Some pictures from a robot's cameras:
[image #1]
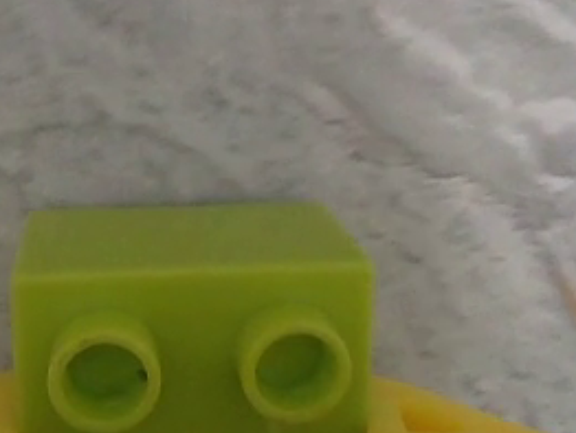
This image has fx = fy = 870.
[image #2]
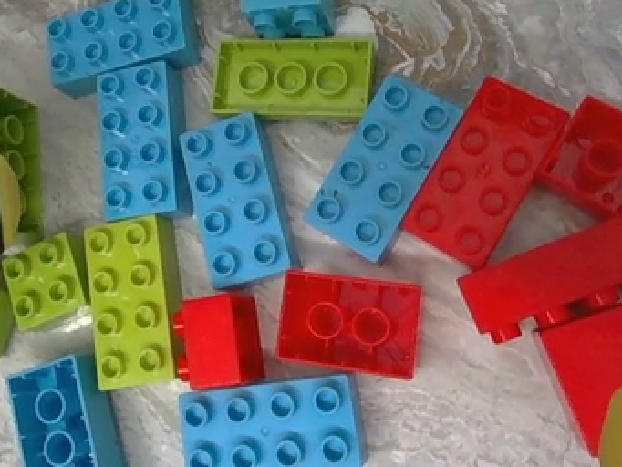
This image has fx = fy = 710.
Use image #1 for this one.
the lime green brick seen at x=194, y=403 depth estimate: 0.075m
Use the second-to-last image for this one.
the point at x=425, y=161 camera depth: 0.100m
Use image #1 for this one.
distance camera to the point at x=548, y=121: 0.103m
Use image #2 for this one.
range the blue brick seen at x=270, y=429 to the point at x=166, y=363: 0.046m
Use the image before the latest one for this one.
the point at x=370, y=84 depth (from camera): 0.096m
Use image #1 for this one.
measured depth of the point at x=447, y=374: 0.109m
